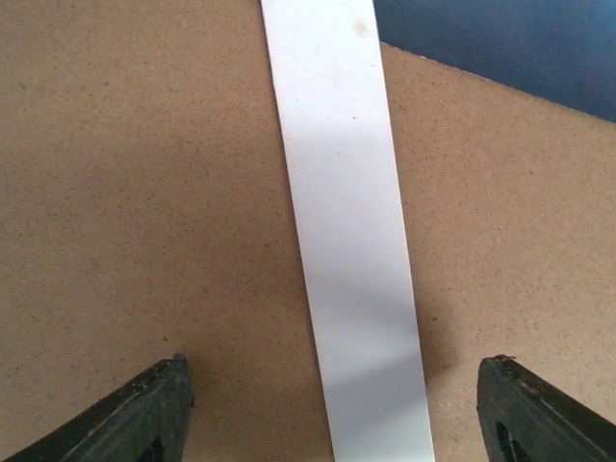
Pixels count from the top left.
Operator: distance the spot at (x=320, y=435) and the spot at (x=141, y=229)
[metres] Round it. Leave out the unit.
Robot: 0.07
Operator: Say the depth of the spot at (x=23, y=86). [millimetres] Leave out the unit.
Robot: 93
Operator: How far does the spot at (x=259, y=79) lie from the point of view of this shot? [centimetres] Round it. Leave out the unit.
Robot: 10
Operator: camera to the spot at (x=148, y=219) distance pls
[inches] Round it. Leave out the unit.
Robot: 4
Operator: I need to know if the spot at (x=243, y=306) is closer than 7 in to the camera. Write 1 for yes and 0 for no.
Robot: 1
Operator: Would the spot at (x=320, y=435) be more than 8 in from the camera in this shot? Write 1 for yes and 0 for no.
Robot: 0
